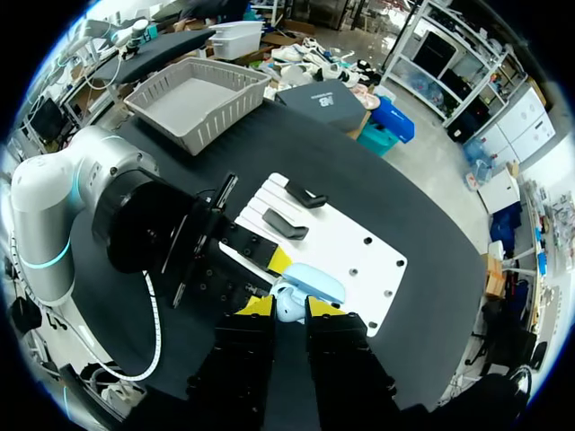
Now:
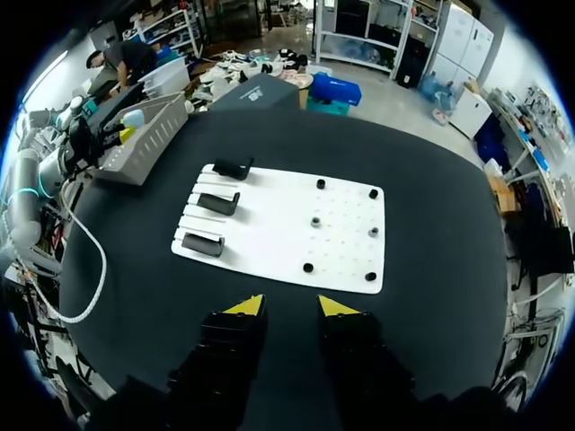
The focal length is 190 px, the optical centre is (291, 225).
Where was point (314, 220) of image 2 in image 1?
[354, 270]
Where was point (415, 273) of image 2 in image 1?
[401, 331]
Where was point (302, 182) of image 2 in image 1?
[355, 233]
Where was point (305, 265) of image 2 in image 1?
[334, 303]
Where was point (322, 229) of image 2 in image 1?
[355, 278]
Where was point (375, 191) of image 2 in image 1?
[402, 262]
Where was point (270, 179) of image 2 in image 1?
[332, 218]
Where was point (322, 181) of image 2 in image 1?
[370, 239]
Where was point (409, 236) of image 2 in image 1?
[409, 303]
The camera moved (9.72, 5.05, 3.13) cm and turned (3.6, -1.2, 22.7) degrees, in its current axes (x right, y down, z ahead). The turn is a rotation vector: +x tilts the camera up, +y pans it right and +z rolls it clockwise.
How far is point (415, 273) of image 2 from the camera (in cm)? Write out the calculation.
Match in image 1: (401, 331)
Lens distortion: too large to triangulate
Depth: about 22.5 cm
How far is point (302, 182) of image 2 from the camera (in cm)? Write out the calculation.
Match in image 1: (355, 233)
Lens distortion: small
Corrected for the turn = (355, 233) rotated by (-3.6, 1.2, -22.7) degrees = (360, 218)
Parallax in x = 360 - 302 = 58 px
Pixels from centre = 360 - 291 = 69 px
Depth = (focal length * move right - pixels from centre * move ahead) / parallax = (190 * 9.72 - 69 * 3.13) / 58 = (1846.8 - 215.97) / 58 = 1630.83 / 58 = 28.1 cm
